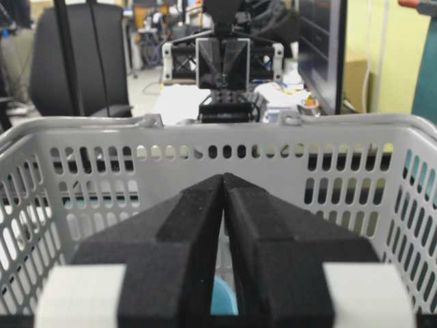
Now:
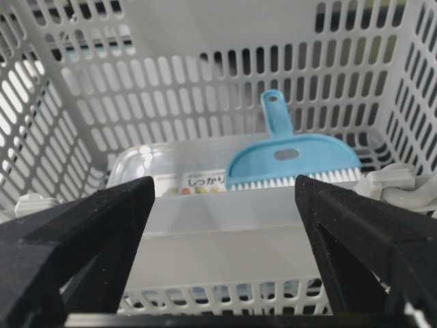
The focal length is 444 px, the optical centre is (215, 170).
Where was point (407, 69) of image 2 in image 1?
[389, 242]
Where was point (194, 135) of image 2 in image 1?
hidden
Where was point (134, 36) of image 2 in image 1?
[140, 192]
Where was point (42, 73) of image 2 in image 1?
[49, 216]
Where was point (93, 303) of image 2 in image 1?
on the gripper
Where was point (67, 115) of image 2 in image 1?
[63, 258]
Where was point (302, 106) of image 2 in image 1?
hidden
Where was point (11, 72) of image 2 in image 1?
[22, 212]
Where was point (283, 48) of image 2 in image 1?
hidden
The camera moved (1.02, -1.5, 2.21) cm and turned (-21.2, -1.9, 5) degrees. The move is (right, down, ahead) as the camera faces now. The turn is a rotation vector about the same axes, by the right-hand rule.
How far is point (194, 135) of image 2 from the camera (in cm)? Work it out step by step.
Match in image 1: hidden, so can't triangulate
Estimated depth: about 52.6 cm
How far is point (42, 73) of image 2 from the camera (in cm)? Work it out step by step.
Match in image 1: (49, 216)
Lens distortion: small
With the camera's turn undone = (49, 216) rotated by (21.2, 1.9, -5) degrees = (59, 64)
Parallax in x = 59 - 42 = 17 px
Pixels from centre = 59 - 215 = -156 px
Depth = (focal length * move right - pixels from centre * move ahead) / parallax = (444 * 1.02 - (-156) * 2.21) / 17 = (452.88 - (-344.76)) / 17 = 797.64 / 17 = 46.9 cm
